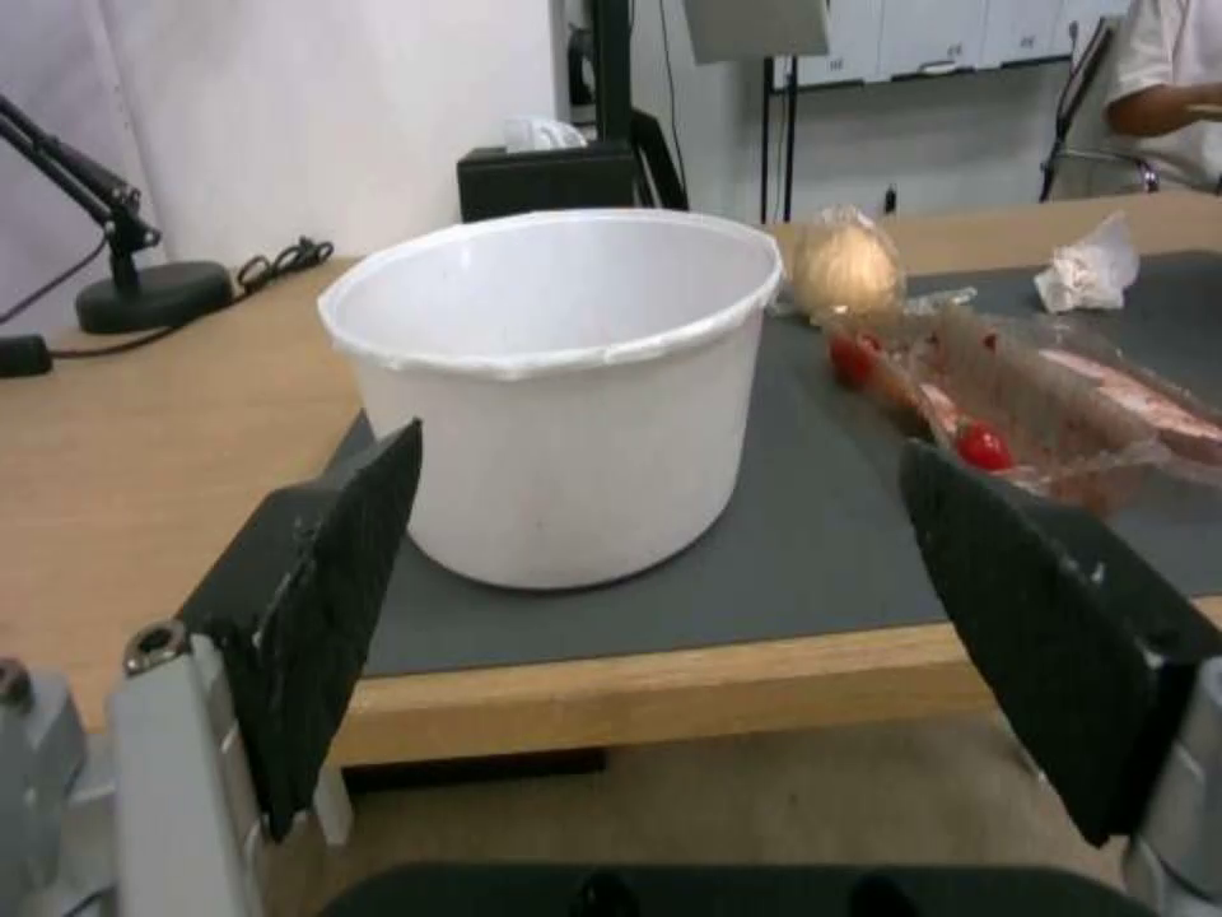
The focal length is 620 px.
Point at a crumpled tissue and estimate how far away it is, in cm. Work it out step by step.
Position in the image: (1091, 264)
Edges: (1042, 305), (1134, 250)
Apparent size = √((1134 − 1042)² + (305 − 250)²) = 107 px
True size ≈ 8.9 cm
Depth = focal length × true size / apparent size = 620 × 8.9 / 107 = 51.6 cm
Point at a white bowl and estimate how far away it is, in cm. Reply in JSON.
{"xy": [559, 381], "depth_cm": 23.6}
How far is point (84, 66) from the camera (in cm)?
71.6
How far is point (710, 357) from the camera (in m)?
0.264
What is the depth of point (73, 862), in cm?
7.1
